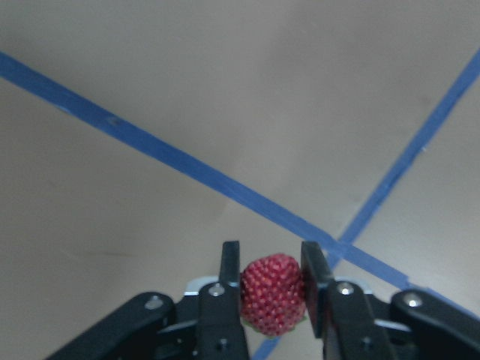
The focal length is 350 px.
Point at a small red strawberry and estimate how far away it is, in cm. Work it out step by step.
Position in the image: (272, 283)
Edge pixels: (272, 255), (273, 335)
Span in pixels = √((273 − 272)² + (335 − 255)²) = 80 px
Actual span ≈ 3.1 cm
Distance from the camera = focal length × actual span ÷ span in pixels = 350 × 3.1 ÷ 80 = 13.6 cm
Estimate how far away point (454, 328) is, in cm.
9.2
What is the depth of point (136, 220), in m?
0.179
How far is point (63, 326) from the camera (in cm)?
19.3
